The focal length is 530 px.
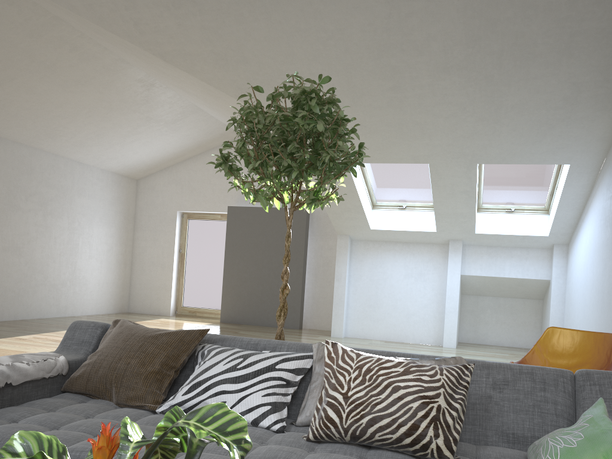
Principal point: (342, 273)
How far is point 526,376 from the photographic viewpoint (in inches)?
80.8

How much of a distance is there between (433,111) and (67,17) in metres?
4.00

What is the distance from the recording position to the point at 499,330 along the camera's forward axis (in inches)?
362

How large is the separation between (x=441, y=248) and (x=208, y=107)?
4.31 metres

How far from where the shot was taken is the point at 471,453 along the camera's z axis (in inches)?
72.2

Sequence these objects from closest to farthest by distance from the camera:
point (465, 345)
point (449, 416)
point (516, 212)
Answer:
point (449, 416), point (516, 212), point (465, 345)

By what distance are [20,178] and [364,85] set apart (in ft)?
19.6

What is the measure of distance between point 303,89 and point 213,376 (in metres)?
1.32

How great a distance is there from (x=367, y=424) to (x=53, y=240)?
29.1 feet

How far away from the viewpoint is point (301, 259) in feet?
32.1

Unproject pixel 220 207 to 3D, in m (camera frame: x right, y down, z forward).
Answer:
(-2.43, -1.33, 10.59)

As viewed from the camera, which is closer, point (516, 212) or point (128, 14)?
point (128, 14)

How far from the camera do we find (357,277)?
898cm

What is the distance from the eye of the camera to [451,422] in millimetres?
1732

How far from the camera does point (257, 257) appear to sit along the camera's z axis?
10.0 metres

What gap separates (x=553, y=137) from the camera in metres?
5.80

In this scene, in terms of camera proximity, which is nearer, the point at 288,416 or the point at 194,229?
the point at 288,416

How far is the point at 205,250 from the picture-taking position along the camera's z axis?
428 inches

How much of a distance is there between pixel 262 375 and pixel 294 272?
780 centimetres

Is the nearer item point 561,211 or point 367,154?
point 367,154

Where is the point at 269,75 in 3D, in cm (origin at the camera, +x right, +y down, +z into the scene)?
(-77, -209, 558)

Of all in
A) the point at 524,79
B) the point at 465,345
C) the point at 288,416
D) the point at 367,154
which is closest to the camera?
the point at 288,416

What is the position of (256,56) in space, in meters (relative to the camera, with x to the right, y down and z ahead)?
(-0.87, -2.19, 5.35)
